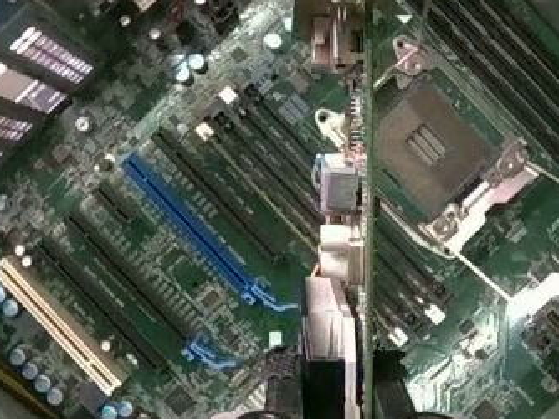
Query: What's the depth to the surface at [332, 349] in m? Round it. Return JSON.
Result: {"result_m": 0.14}
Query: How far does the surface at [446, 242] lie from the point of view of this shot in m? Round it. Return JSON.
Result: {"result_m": 0.33}
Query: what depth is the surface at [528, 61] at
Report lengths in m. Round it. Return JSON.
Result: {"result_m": 0.33}
